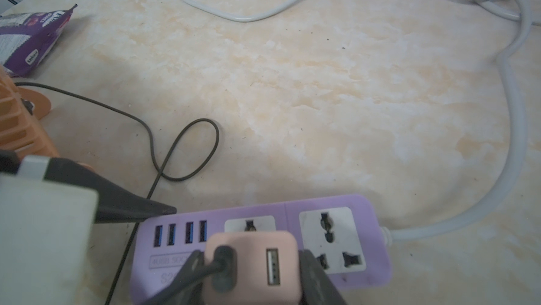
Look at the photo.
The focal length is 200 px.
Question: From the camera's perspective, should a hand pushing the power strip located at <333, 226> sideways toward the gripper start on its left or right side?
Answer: right

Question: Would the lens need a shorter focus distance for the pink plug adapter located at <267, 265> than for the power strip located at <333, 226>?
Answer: yes

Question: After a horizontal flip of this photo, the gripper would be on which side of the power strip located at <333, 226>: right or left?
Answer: right

